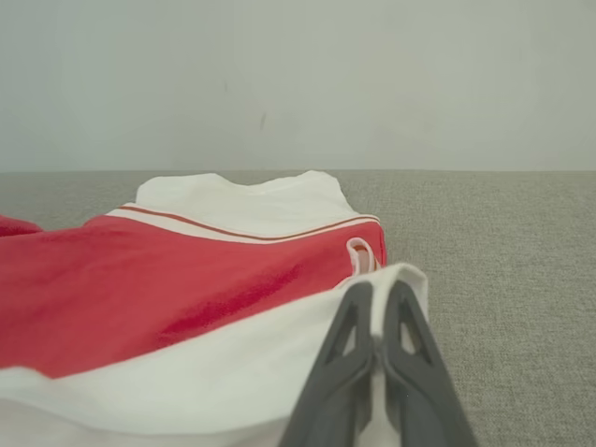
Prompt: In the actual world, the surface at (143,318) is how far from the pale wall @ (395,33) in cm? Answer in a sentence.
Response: I'd say 39.1 centimetres.

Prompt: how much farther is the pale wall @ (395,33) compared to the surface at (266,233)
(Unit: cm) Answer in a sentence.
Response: The pale wall @ (395,33) is farther by 20.7 centimetres.

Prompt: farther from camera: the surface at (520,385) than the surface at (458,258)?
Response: no

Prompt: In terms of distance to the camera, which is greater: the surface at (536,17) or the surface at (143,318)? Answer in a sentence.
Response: The surface at (536,17) is further.

